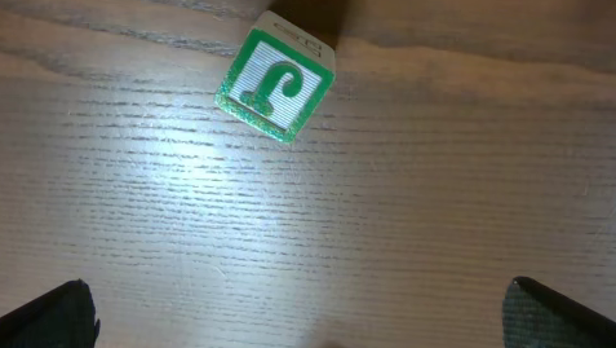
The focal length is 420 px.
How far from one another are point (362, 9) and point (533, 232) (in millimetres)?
126

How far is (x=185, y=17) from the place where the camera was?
5.92 inches

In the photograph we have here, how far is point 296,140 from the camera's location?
6.84 inches

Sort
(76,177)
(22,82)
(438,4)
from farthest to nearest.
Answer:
(76,177) → (22,82) → (438,4)

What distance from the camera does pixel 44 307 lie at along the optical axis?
0.262 feet

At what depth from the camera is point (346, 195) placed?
187 millimetres

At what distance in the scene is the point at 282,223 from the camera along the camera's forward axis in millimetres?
196

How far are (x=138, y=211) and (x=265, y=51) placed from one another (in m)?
0.113

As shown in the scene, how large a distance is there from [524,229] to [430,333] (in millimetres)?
77

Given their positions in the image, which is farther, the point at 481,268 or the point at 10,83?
the point at 481,268

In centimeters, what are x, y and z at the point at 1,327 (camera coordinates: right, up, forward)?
(-5.4, -2.7, 7.2)

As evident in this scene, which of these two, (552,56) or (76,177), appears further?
(76,177)

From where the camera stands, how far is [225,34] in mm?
153

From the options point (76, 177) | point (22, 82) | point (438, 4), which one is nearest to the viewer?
point (438, 4)

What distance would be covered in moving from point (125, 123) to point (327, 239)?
10.4cm

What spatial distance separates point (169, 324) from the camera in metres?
0.236

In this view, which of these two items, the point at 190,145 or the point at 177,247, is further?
the point at 177,247

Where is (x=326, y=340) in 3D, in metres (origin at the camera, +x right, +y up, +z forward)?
(0.010, -0.092, 0.237)

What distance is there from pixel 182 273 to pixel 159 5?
0.431ft

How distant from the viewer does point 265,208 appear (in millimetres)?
193

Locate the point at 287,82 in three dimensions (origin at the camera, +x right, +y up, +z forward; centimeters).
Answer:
(-0.7, 2.9, 13.0)

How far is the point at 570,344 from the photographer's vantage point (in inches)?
2.77

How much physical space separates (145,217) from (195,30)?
95 millimetres
